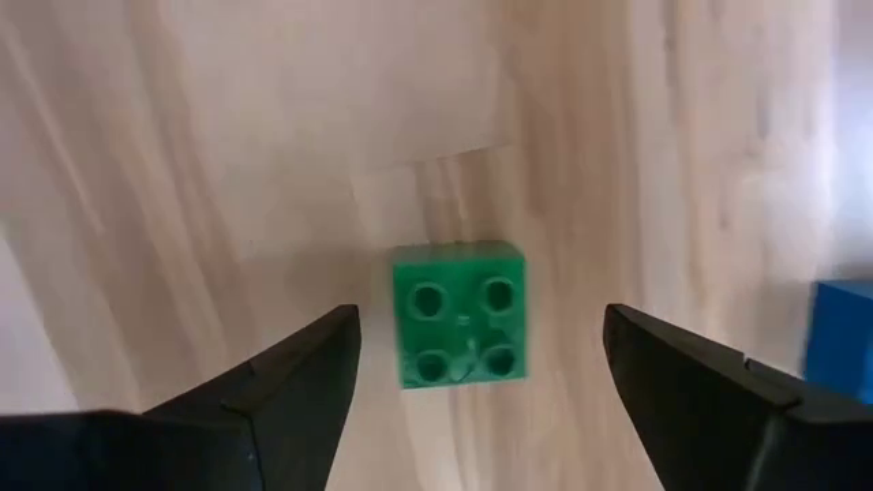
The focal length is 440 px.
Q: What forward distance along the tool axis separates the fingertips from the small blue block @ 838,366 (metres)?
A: About 0.012 metres along the axis.
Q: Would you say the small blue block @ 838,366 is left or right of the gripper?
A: Right, no doubt.
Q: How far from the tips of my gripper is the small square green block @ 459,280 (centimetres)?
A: About 1.2 centimetres from the small square green block @ 459,280.
